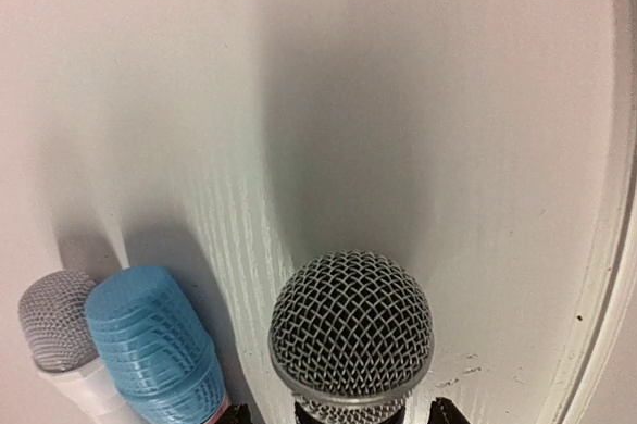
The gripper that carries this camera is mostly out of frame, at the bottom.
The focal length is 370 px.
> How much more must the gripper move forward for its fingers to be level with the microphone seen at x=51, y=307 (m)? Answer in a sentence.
In the pointing direction, the distance still to close between the jaws and the microphone seen at x=51, y=307 is 0.032 m.
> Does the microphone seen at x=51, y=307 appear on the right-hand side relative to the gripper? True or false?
false
